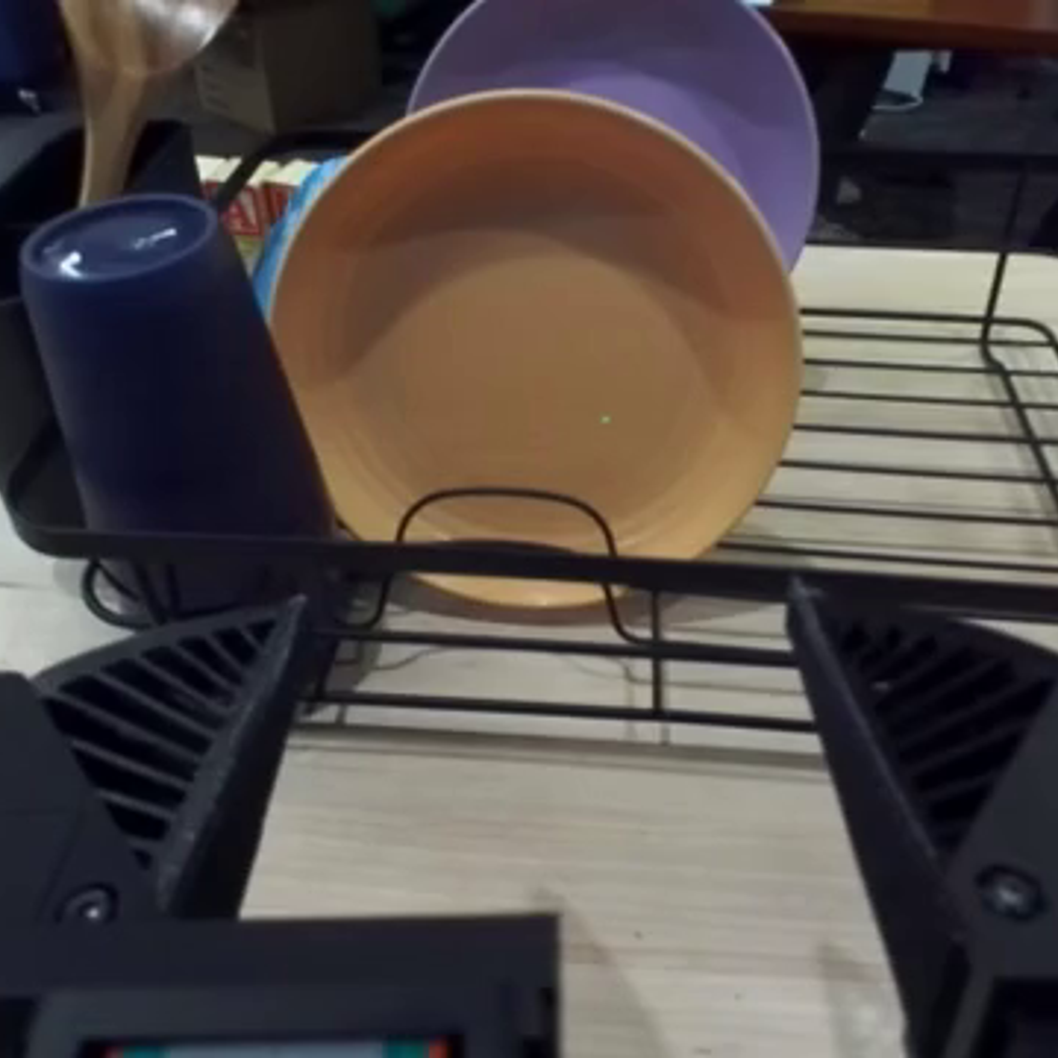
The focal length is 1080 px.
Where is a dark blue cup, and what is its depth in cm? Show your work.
Position in the image: (174, 401)
Edges: (58, 413), (275, 351)
Apparent size = sqrt((275 - 58)^2 + (413 - 351)^2) = 226 px
True size: about 6.0 cm
Distance = focal length * true size / apparent size = 1080 * 6.0 / 226 = 28.7 cm
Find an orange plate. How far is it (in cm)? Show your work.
Position in the image: (533, 318)
Edges: (527, 487), (551, 91)
Apparent size = sqrt((551 - 527)^2 + (487 - 91)^2) = 397 px
True size: about 13.4 cm
Distance = focal length * true size / apparent size = 1080 * 13.4 / 397 = 36.5 cm
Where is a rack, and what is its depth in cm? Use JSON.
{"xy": [956, 442], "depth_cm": 48.8}
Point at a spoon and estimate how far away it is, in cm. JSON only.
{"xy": [127, 45], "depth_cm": 37.1}
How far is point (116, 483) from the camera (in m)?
0.30
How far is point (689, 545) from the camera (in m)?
0.37
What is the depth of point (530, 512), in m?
0.39
